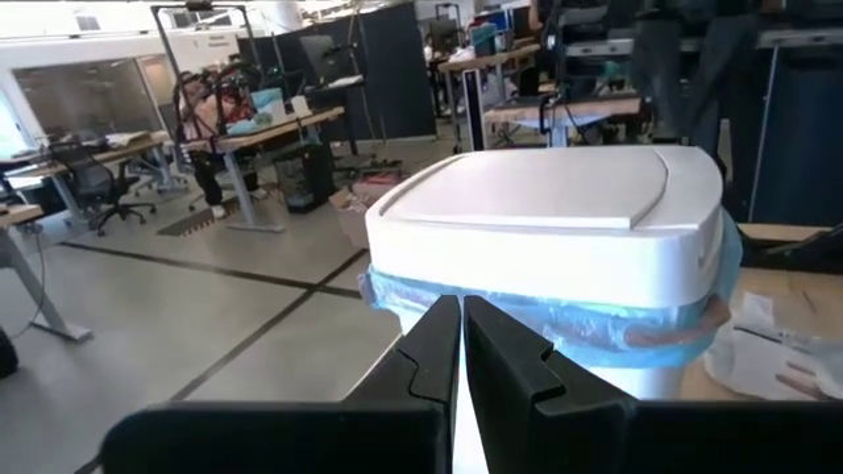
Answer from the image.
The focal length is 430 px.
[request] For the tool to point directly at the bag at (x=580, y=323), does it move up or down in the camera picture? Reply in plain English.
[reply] Per the wrist feed, pointing the jaws at the bag at (x=580, y=323) needs a move down.
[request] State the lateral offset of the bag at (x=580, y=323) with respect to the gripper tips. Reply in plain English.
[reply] The left/right gap between the gripper fingers and the bag at (x=580, y=323) measures 70 mm to the right.
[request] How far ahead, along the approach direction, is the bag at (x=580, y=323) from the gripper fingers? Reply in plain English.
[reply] Measured along the approach axis, the fingertips are short of the bag at (x=580, y=323) by 95 mm.
